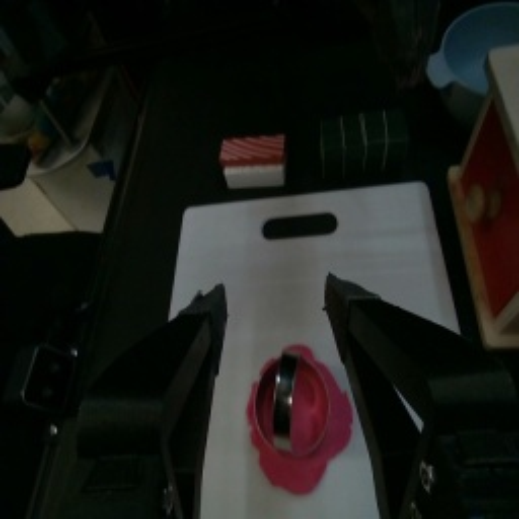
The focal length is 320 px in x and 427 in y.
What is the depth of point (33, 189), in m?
1.15
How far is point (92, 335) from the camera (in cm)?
33.6
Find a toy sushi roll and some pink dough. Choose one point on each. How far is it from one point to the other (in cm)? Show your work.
Toy sushi roll: pixel (365, 138), depth ≈ 33.3 cm
Pink dough: pixel (305, 463), depth ≈ 24.9 cm
Gap in the image plane ≈ 22.9 cm
Depth gap = 33.3 − 24.9 = 8.4 cm
Distance = √(gap in the image plane² + depth gap²) = √(22.9² + 8.4²) = 24.4 cm
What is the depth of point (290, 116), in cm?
40.9
